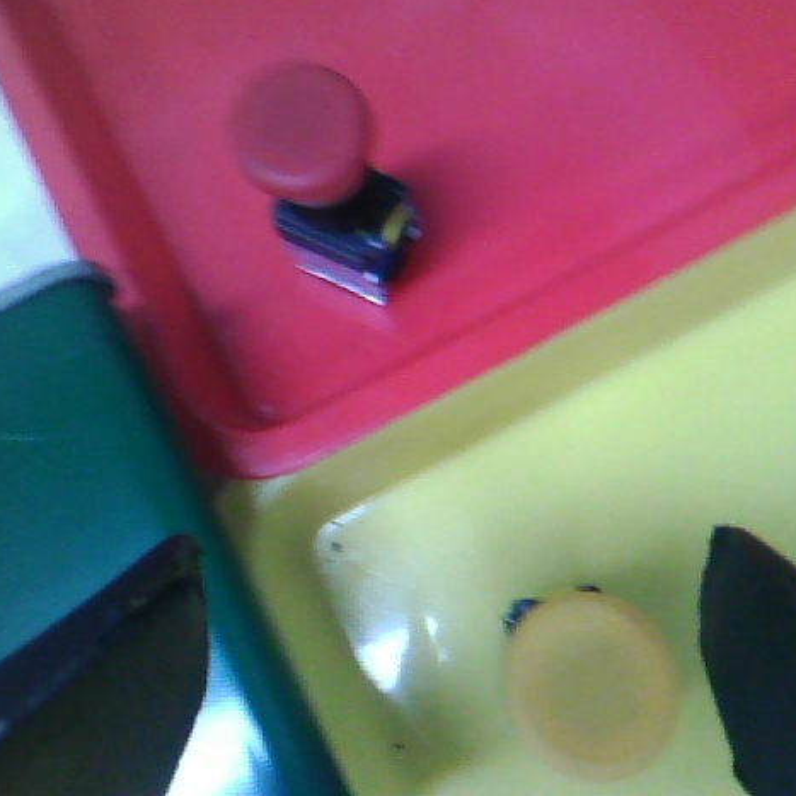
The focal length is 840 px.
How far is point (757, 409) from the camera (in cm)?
27.1
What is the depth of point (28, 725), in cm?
7.1
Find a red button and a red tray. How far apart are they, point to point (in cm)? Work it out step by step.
Red button: pixel (304, 115), depth ≈ 22.1 cm
Red tray: pixel (583, 135), depth ≈ 30.3 cm
Gap in the image plane ≈ 8.8 cm
Depth gap = 30.3 − 22.1 = 8.2 cm
Distance = √(gap in the image plane² + depth gap²) = √(8.8² + 8.2²) = 12.0 cm
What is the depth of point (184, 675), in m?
0.105
